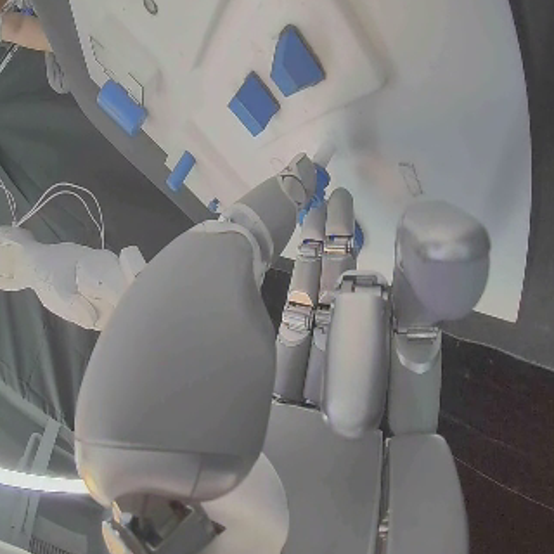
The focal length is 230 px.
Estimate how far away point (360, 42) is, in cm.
6.8
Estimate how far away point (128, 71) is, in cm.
15.8
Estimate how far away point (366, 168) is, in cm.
12.1
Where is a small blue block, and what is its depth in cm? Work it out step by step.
Pixel: (253, 101)
Endpoints: (239, 89), (269, 120)
Span in pixels = √((269 - 239)² + (120 - 89)²) = 43 px
Actual span ≈ 2.1 cm
Depth = focal length · actual span / span in pixels = 230 · 2.1 / 43 = 11.2 cm
